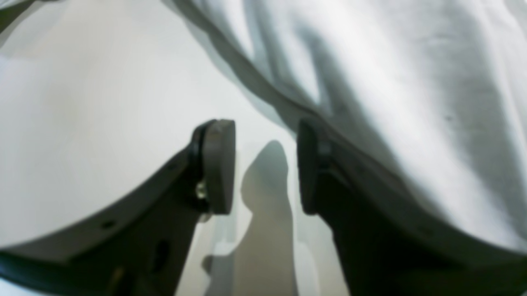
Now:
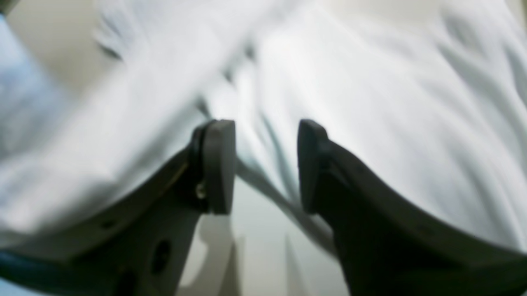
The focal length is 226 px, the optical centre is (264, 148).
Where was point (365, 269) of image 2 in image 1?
on the gripper
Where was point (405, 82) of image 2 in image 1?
out of view
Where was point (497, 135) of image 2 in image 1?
out of view
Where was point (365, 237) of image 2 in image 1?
on the gripper
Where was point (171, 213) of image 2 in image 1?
on the gripper
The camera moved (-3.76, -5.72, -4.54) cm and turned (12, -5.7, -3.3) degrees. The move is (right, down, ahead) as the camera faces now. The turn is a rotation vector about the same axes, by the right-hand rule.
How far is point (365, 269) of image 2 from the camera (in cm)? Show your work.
Match in image 1: it moves with the camera, so can't triangulate
Estimated depth ≈ 6.5 cm
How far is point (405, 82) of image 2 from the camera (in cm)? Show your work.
Match in image 1: out of view, so can't triangulate
Estimated depth ≈ 20.2 cm
